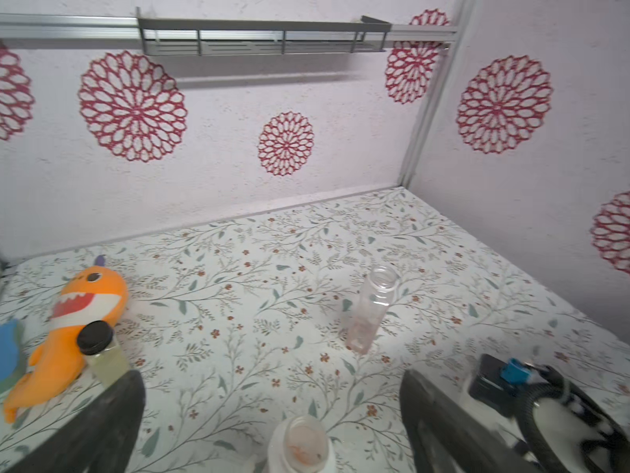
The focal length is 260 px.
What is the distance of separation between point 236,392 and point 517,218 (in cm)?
71.8

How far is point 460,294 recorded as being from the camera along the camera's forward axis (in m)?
0.612

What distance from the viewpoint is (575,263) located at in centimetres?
63.5

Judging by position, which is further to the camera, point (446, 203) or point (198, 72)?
point (446, 203)

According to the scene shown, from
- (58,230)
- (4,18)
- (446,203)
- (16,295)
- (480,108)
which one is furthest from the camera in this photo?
(446,203)

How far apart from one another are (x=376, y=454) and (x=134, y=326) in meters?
0.430

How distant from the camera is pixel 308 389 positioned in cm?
41.8

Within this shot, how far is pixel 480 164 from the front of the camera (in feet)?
2.457

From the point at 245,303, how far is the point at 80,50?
53.7cm

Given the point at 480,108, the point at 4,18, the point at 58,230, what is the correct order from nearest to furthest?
the point at 4,18 < the point at 58,230 < the point at 480,108

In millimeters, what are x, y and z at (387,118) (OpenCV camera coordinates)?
(205, -326, 818)

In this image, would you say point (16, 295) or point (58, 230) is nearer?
point (16, 295)

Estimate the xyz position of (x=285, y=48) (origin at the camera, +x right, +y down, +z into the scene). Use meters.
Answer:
(-0.061, -0.348, 0.516)

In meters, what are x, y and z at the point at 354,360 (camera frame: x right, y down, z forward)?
(0.062, 0.197, 0.466)

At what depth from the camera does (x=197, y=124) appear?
1.908ft

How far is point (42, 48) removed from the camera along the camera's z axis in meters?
0.394

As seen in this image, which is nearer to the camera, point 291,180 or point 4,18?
point 4,18

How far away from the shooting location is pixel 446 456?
82 millimetres

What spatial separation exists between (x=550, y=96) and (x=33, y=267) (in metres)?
1.138

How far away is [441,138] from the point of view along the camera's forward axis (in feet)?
2.698

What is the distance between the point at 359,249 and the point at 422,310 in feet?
0.613

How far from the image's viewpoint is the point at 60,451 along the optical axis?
5.2 cm

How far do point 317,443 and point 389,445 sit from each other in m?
0.221
